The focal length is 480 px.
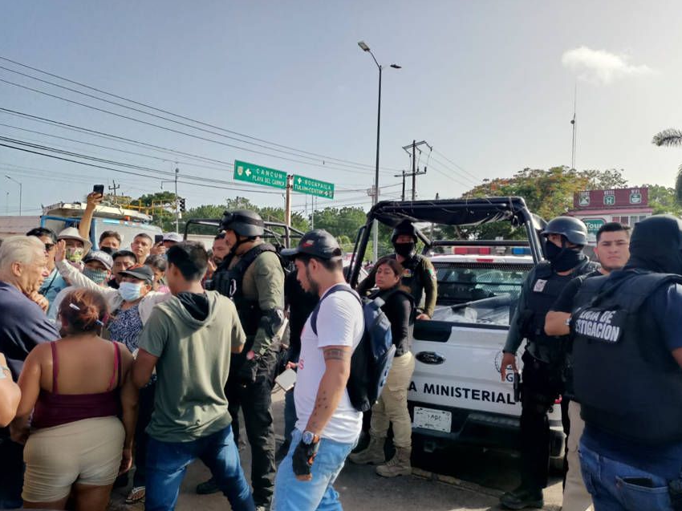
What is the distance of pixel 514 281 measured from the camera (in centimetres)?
425

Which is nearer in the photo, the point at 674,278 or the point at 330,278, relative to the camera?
the point at 674,278

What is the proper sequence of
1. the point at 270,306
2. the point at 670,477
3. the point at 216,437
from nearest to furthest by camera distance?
the point at 670,477 → the point at 216,437 → the point at 270,306

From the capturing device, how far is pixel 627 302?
171 centimetres

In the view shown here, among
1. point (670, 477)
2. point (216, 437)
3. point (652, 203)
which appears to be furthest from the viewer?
point (652, 203)

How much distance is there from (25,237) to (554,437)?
3.46 m

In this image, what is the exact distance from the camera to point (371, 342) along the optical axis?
2110mm

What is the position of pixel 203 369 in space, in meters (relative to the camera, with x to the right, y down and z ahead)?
(-0.71, 0.59, 2.51)

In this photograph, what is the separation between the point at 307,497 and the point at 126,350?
1.16 meters

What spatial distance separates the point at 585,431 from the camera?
6.35 ft

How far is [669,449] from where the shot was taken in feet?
5.30

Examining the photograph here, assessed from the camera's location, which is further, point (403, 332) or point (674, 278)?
point (403, 332)

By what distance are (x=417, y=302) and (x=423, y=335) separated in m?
0.53

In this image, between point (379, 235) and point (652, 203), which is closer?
point (379, 235)

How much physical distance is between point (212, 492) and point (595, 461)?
8.70 ft

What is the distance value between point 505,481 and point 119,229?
13032 millimetres

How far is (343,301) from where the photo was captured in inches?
80.7

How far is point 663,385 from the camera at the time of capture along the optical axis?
1631mm

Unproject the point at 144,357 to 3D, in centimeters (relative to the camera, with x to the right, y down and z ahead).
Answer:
(-95, 50, 237)

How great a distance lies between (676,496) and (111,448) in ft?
7.61

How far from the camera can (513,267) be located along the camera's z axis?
168 inches

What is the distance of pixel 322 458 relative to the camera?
1990 mm

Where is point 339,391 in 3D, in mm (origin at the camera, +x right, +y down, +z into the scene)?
(-4, 549, 1949)
